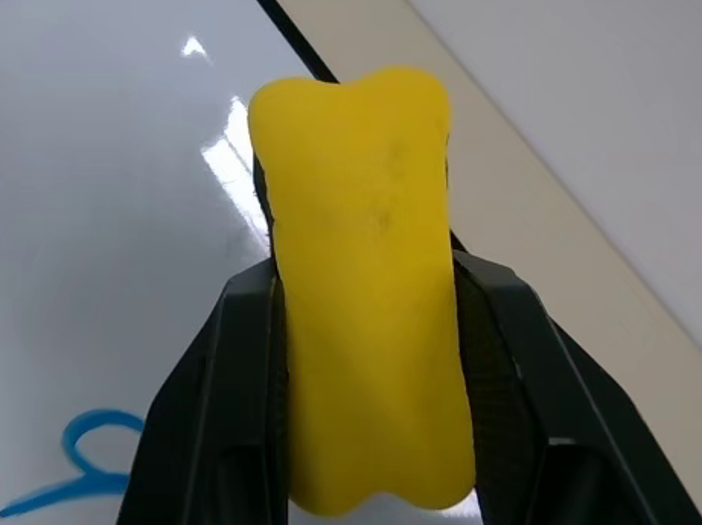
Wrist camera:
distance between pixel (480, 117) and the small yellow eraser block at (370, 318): 131 mm
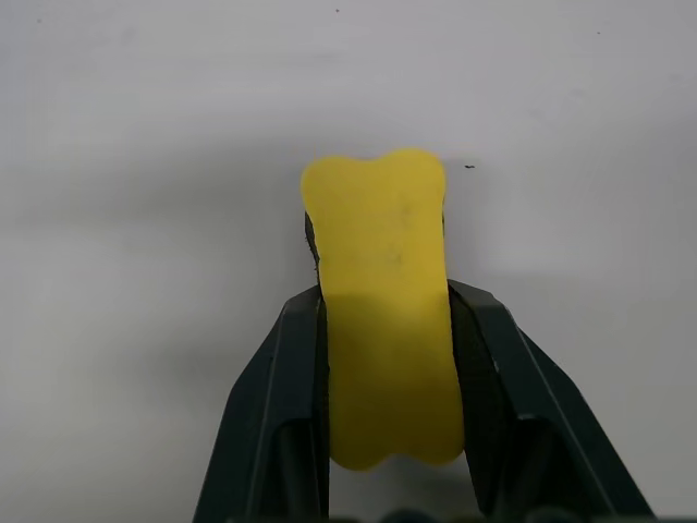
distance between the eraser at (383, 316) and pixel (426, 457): 27 mm
